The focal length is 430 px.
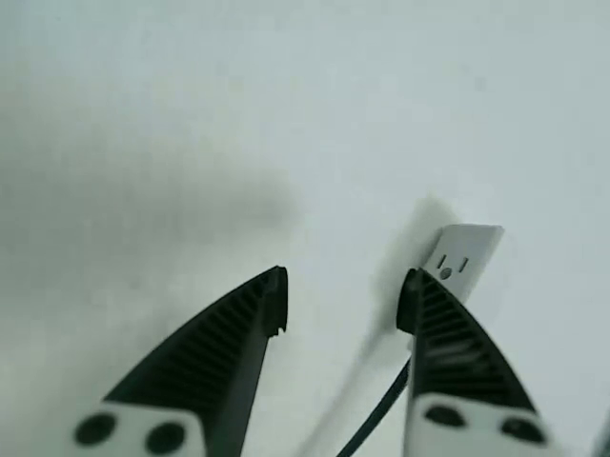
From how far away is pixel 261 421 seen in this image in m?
0.160

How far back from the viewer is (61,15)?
139 millimetres

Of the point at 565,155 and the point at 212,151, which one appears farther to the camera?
the point at 565,155

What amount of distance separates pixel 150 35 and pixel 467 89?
0.131m

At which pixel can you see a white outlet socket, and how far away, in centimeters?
[464, 260], 16.7 centimeters

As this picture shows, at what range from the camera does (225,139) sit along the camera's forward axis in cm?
15.6

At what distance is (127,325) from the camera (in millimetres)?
148

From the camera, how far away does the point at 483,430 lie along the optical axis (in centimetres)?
7.3

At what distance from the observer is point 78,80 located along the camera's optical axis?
140 millimetres

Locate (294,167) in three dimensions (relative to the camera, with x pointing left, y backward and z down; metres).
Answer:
(0.002, -0.164, -0.021)

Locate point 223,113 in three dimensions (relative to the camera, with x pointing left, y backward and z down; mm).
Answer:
(27, -155, -39)

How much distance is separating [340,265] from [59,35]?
0.409 feet

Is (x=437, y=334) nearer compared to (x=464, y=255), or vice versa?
(x=437, y=334)

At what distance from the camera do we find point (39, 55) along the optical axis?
13.7 centimetres

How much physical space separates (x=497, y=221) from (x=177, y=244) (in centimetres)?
13.9

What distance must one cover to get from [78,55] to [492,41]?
0.554ft

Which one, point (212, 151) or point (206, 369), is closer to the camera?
point (206, 369)

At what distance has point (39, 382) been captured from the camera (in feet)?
0.450
